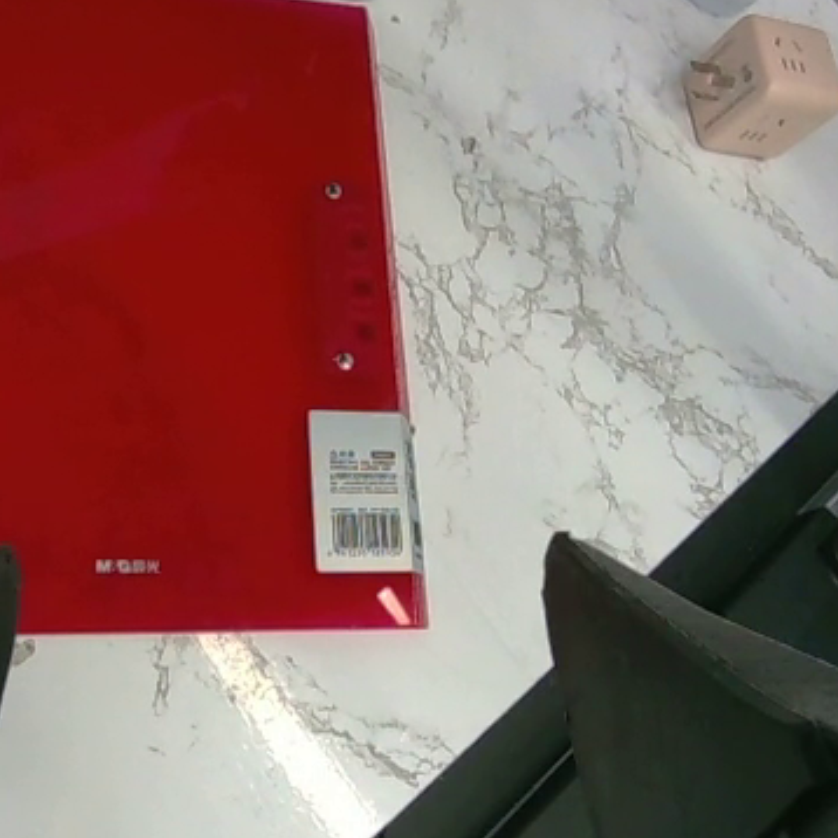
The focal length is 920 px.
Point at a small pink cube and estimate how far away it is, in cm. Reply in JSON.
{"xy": [766, 85], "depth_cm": 49.3}
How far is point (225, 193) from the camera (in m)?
0.422
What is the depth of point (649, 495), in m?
0.454
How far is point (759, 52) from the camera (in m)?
0.497
